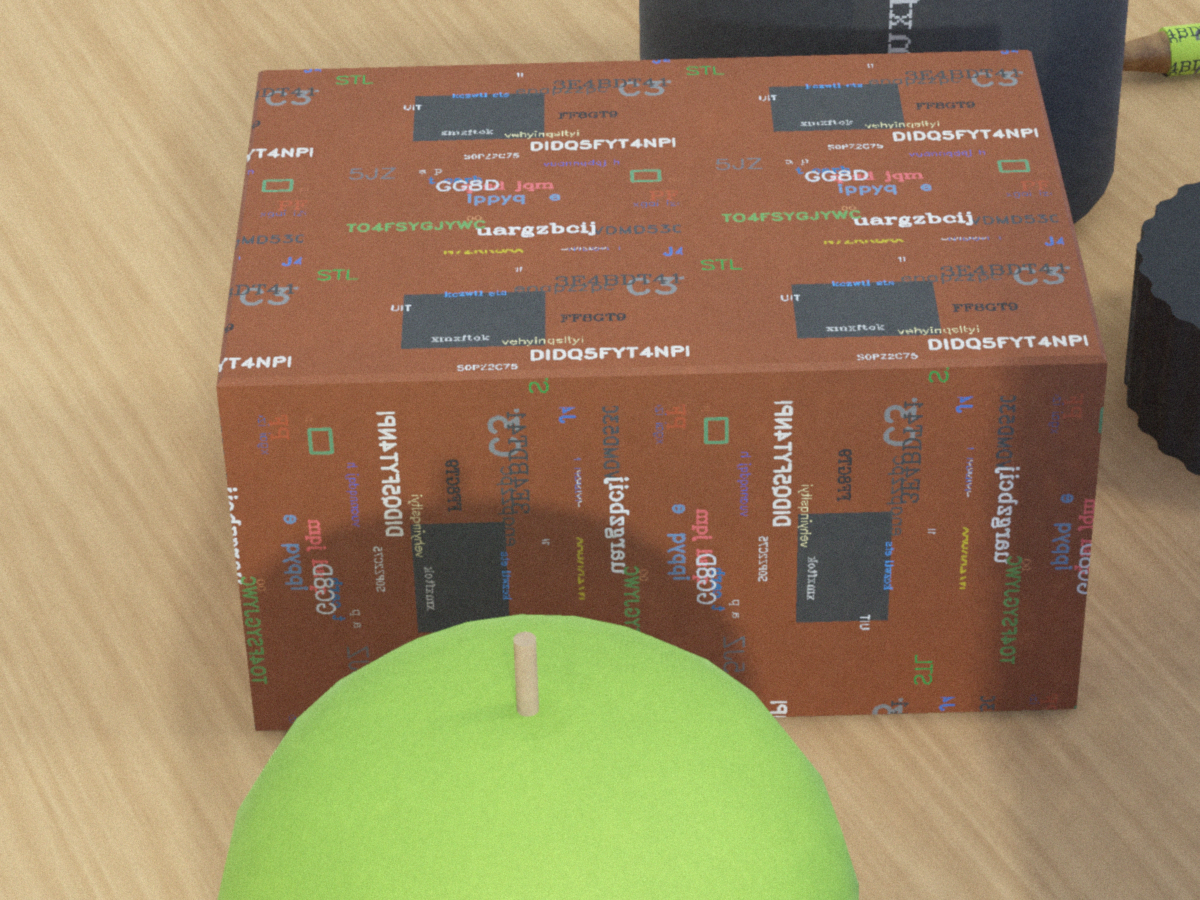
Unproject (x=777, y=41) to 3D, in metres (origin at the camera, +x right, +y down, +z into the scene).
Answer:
(0.029, -0.066, 0.520)

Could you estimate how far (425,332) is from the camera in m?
0.432

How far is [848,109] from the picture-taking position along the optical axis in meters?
0.476

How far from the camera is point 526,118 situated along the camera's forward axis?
1.561 ft

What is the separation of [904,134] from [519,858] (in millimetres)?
162

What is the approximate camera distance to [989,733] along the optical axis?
1.504 feet

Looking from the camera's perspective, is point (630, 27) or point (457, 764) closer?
point (457, 764)

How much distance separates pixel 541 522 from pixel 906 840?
2.60 inches

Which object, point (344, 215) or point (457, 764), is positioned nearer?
point (457, 764)

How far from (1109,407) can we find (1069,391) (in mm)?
95

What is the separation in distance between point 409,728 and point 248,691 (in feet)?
0.372

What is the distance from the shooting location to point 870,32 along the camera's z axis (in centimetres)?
51.4

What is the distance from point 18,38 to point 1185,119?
22.3 cm

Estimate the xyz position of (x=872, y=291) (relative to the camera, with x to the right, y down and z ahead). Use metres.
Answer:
(0.037, -0.021, 0.438)

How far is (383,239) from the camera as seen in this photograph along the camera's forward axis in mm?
451

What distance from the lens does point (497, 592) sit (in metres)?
0.446

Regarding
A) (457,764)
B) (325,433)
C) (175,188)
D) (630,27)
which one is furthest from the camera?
(630,27)

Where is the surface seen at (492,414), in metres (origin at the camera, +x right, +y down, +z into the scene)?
(-0.014, -0.005, 0.428)

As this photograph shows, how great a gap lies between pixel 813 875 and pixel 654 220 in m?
0.122

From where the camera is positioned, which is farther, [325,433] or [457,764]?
[325,433]

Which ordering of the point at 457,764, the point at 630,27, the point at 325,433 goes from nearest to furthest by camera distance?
the point at 457,764 < the point at 325,433 < the point at 630,27

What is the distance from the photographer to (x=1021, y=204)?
454mm

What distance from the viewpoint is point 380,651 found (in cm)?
45.2
